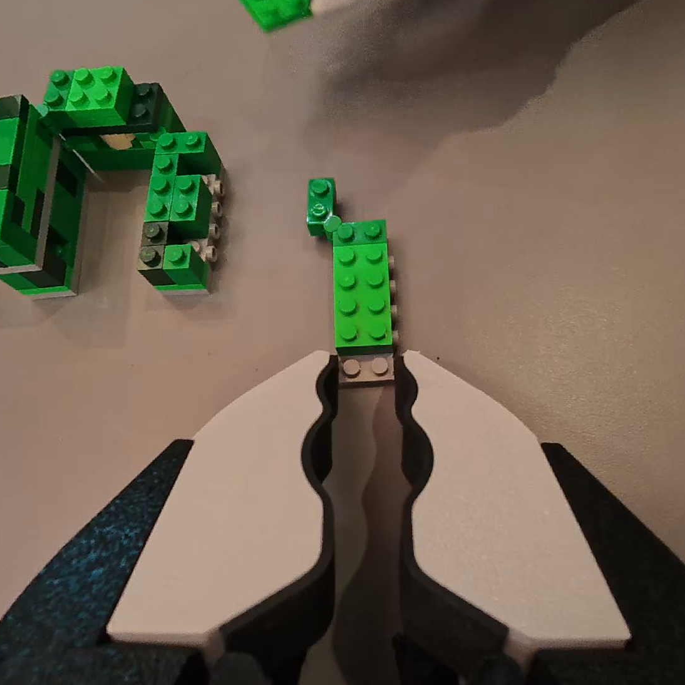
Who's farther from the camera here, the long green strip assembly at pixel (362, 288) or the green U-shaped build at pixel (74, 183)?
Answer: Depth comparison of the long green strip assembly at pixel (362, 288) and the green U-shaped build at pixel (74, 183): the farther is the green U-shaped build.
Give me the direct distance from the long green strip assembly at pixel (362, 288) to the green U-shaped build at pixel (74, 183).
Answer: In the real scene, the long green strip assembly at pixel (362, 288) and the green U-shaped build at pixel (74, 183) are separated by 10.5 cm, point to point.
what is distance between the point at (180, 198) and the point at (229, 479)
Answer: From the point at (180, 198) to the point at (229, 479) it is 10.4 cm.
need distance the point at (136, 454) to the point at (25, 170)
Answer: The point at (136, 454) and the point at (25, 170) are 8.8 cm apart.
Can you see whether the point at (136, 454) or the point at (367, 39) is farther from the camera?
Answer: As for the point at (136, 454) and the point at (367, 39), the farther away is the point at (367, 39).
Now find how far the point at (324, 429) is from the point at (367, 39).
Answer: distance from the point at (367, 39) to the point at (324, 429) is roughly 15.9 cm
For this image, determine the depth of the point at (180, 198).
Answer: The point at (180, 198) has a depth from the camera of 16.0 cm.
